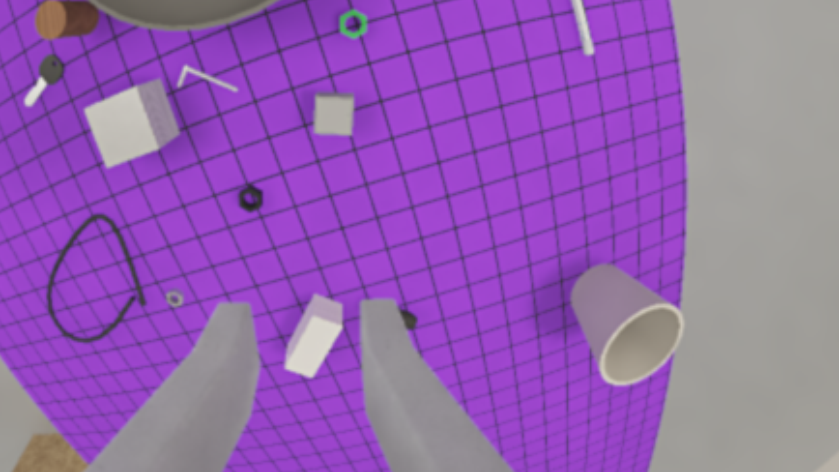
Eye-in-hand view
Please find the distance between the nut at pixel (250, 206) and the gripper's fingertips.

206 millimeters

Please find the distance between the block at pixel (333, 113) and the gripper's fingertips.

178 millimeters

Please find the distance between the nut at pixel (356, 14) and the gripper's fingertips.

210 millimeters

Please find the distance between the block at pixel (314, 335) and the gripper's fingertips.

215 millimeters

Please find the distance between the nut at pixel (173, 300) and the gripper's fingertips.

263 millimeters

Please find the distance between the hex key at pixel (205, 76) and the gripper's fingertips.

218 millimeters

